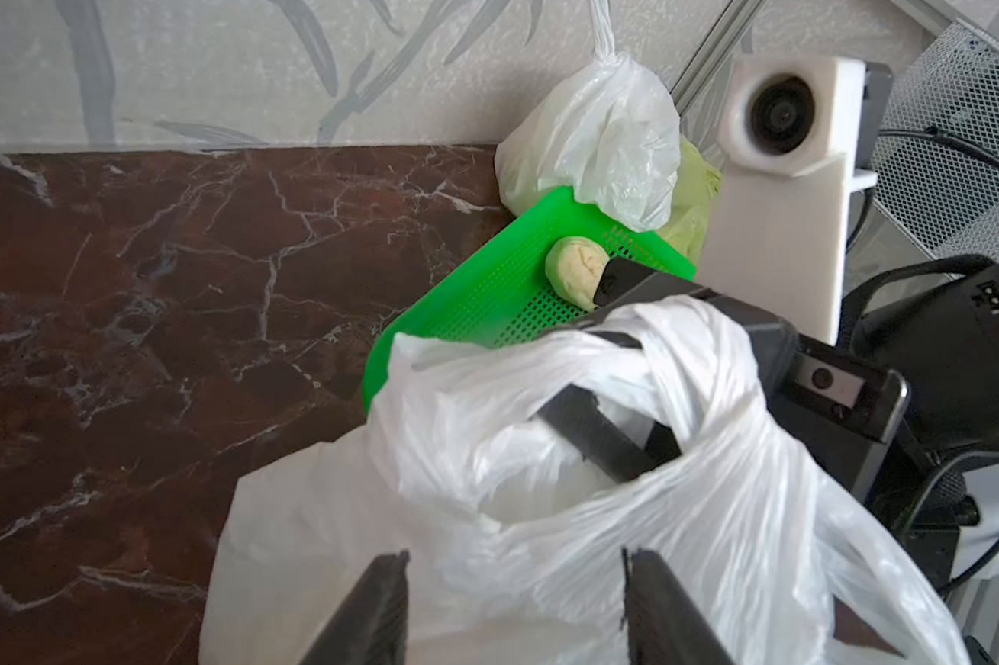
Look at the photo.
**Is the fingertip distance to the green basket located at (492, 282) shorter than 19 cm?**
nope

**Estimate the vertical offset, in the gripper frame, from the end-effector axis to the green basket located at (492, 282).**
down 11.5 cm

